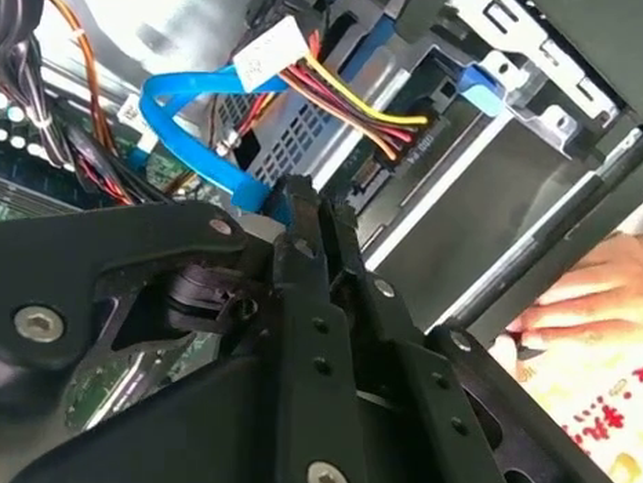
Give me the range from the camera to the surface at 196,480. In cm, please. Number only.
6.2

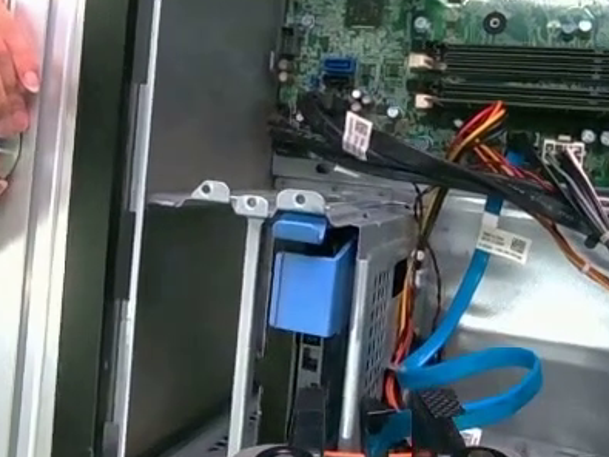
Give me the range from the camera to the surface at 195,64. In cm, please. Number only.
25.0

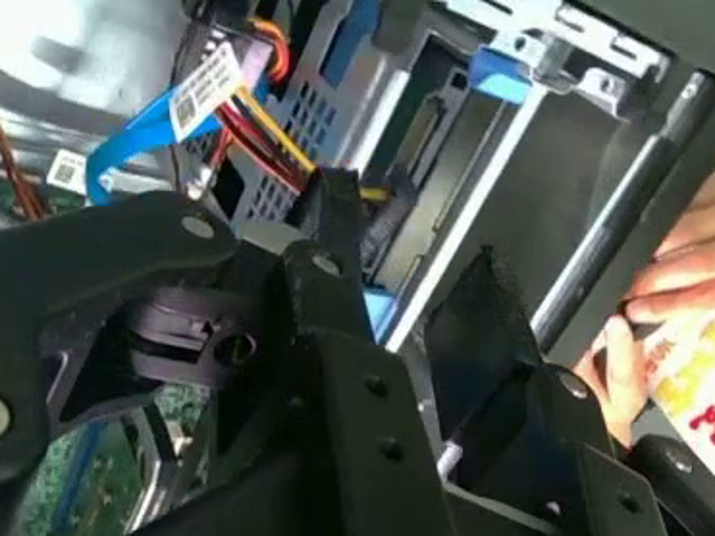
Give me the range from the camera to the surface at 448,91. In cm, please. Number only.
19.9

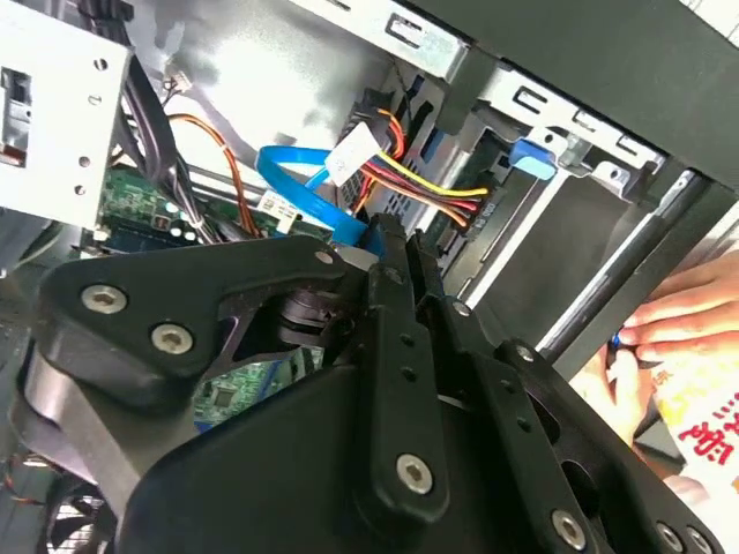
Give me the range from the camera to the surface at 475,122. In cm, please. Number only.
17.8

